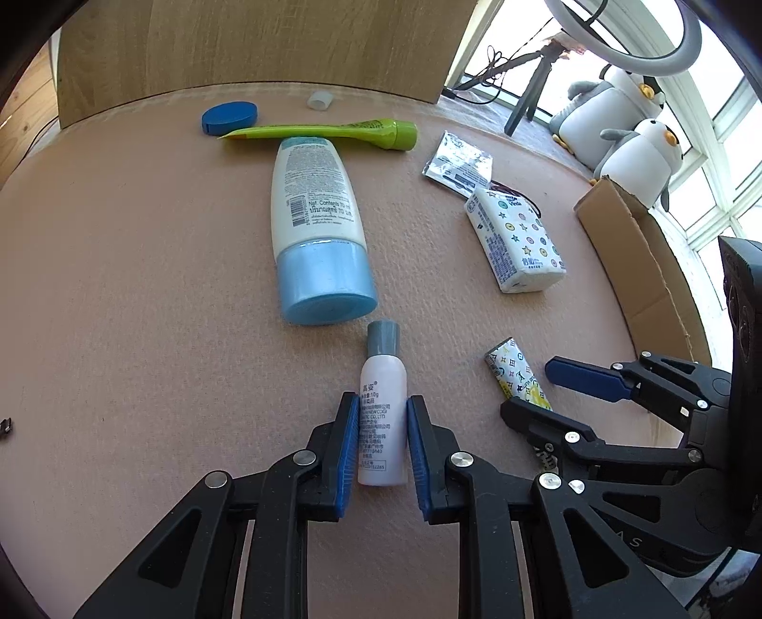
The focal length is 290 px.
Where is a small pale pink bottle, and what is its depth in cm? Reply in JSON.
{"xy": [384, 381], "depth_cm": 11.8}
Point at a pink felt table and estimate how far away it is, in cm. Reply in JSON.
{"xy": [143, 286], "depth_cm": 11.8}
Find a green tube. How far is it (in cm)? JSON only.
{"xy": [334, 131], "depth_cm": 17.8}
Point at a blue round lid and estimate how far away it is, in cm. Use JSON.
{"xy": [230, 117], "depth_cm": 17.1}
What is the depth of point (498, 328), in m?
0.170
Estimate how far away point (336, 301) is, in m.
0.119
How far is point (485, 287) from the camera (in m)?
0.180
